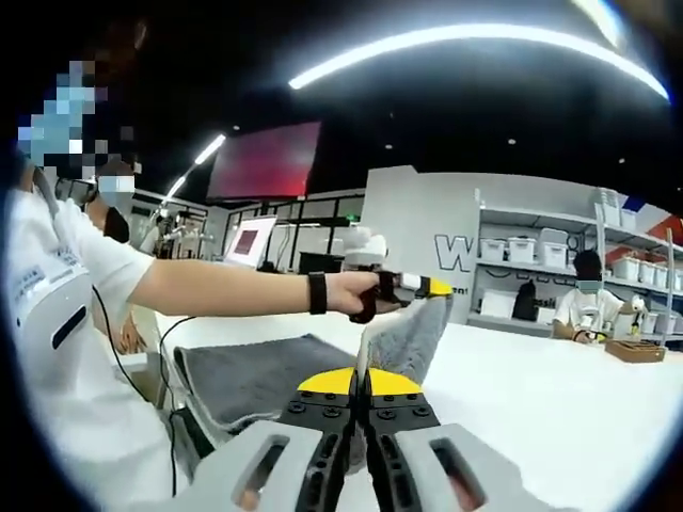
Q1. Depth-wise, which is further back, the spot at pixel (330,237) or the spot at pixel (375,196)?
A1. The spot at pixel (330,237)

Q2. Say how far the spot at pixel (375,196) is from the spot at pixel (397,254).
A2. 0.9 m

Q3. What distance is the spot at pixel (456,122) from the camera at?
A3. 2.0 m

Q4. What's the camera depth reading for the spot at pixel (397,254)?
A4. 2.9 m

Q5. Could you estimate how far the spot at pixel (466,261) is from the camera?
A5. 2.5 m

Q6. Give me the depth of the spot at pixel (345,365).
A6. 0.4 m

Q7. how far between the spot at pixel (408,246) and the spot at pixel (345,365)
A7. 2.6 m

